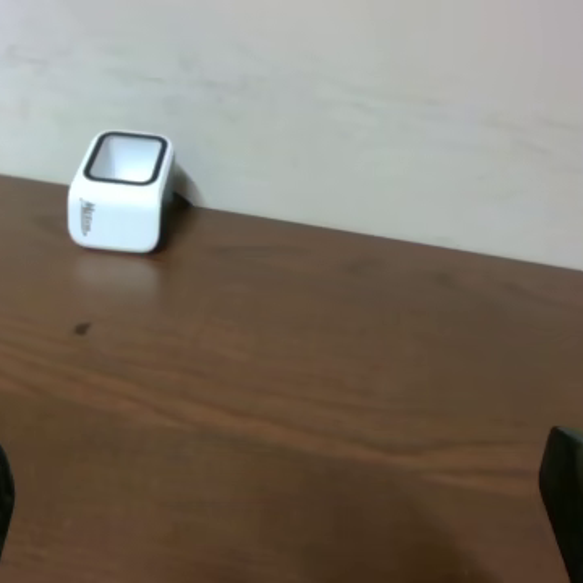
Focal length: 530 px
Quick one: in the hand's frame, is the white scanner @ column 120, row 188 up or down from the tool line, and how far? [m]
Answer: It's 0.043 m down in the gripper's frame.
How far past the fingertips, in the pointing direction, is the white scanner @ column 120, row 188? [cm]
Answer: Approximately 39.7 cm.
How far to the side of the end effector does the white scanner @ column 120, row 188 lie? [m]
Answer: 0.134 m left or so.
